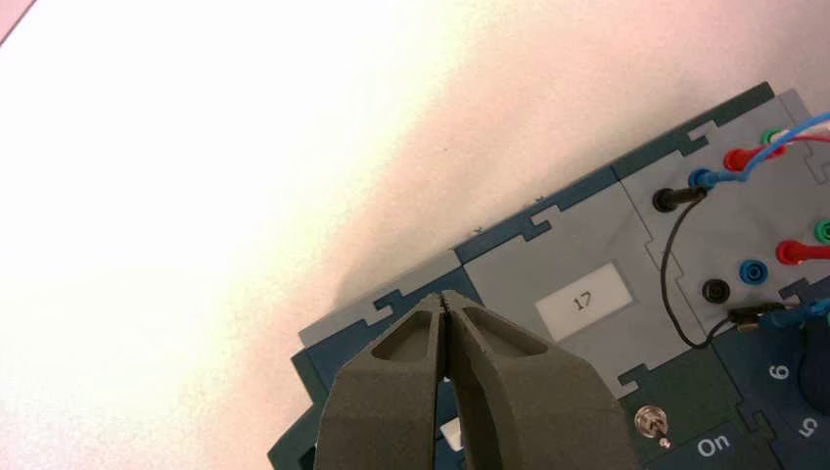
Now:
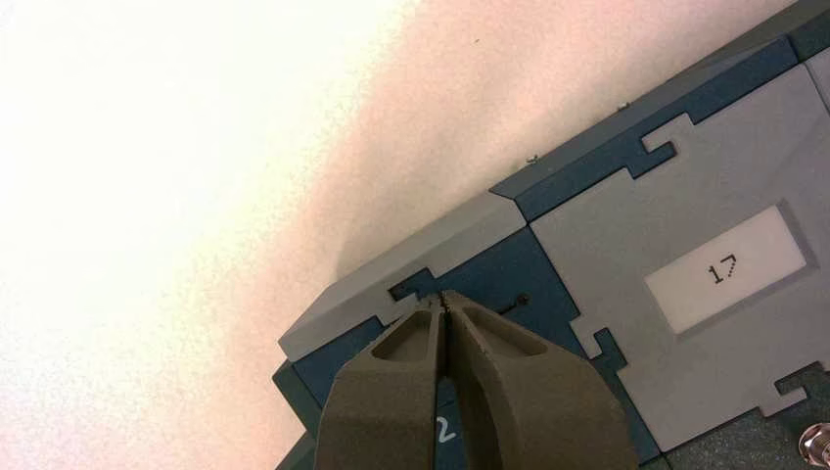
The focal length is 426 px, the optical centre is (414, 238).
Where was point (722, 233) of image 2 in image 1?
[581, 277]
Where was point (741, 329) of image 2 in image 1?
[596, 340]
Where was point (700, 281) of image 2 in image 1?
[569, 308]
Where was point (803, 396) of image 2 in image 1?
[636, 386]
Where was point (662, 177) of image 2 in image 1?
[543, 241]
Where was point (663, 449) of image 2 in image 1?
hidden
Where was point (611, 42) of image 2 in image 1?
[535, 157]
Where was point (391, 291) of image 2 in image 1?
[375, 303]
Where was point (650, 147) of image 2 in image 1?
[536, 223]
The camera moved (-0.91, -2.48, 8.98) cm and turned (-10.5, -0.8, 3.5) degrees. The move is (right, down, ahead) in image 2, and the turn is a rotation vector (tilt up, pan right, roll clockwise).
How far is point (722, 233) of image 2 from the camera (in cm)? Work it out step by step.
In image 1: (581, 277)
Lens distortion: small
With the camera's turn undone = (581, 277) rotated by (10.5, 0.8, -3.5) degrees = (588, 188)
Disparity in x = 588 - 722 = -134 px
Pixels from centre = 588 - 414 = 174 px
Depth = (focal length * move right - pixels from centre * move ahead) / disparity = (426 * (-0.91) - 174 * 8.98) / (-134) = (-387.66 - 1562.52) / (-134) = -1950.18 / (-134) = 14.6 cm
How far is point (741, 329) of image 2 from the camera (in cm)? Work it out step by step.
In image 1: (596, 340)
Lens distortion: small
With the camera's turn undone = (596, 340) rotated by (10.5, 0.8, -3.5) degrees = (602, 249)
Disparity in x = 602 - 741 = -139 px
Pixels from centre = 602 - 414 = 188 px
Depth = (focal length * move right - pixels from centre * move ahead) / disparity = (426 * (-0.91) - 188 * 8.98) / (-139) = (-387.66 - 1688.24) / (-139) = -2075.9 / (-139) = 14.9 cm
